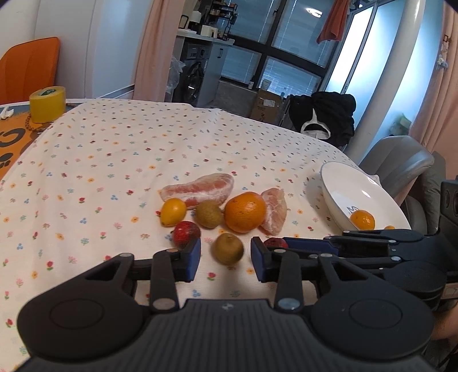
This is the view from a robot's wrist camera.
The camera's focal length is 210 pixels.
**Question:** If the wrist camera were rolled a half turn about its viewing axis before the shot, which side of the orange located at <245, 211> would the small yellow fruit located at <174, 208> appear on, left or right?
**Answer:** Right

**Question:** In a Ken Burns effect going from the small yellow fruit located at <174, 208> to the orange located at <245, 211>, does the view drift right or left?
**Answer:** Right

